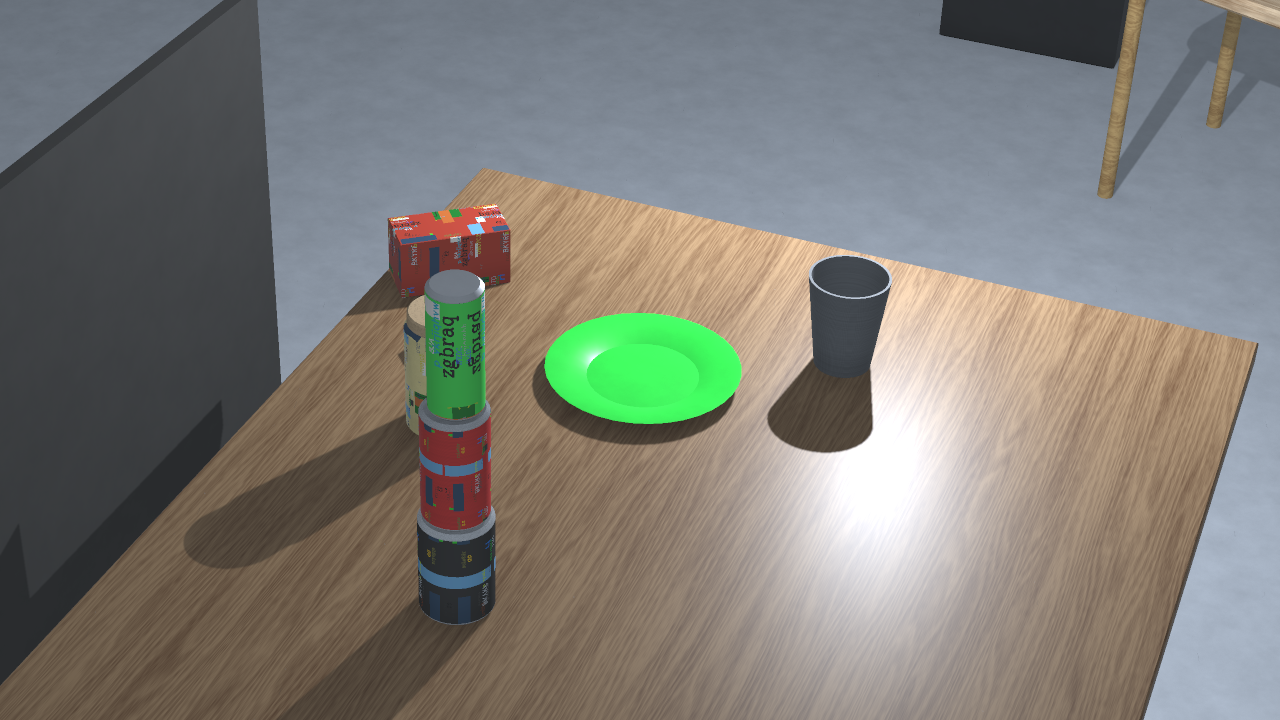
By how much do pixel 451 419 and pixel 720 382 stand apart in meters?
0.530

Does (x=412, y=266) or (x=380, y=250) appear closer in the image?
(x=412, y=266)

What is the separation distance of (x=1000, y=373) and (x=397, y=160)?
6.107 feet

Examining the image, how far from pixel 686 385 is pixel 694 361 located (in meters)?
0.048

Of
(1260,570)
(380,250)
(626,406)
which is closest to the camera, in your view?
(626,406)

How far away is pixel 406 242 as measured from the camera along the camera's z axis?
105.34 inches

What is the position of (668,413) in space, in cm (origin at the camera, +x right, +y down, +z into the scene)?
(3.1, 5.8, 251.7)

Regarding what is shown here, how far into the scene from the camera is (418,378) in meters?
2.437

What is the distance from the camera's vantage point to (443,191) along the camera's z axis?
4153 mm

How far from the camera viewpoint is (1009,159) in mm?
4322

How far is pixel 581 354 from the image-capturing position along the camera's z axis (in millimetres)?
2612

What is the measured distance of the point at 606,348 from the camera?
263.1 centimetres

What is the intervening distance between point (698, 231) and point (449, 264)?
33.3cm

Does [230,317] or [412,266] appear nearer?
[412,266]

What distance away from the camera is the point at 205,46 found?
2.885 meters

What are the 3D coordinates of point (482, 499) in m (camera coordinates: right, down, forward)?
(-0.146, 0.129, 2.168)

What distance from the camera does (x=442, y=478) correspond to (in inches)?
84.25
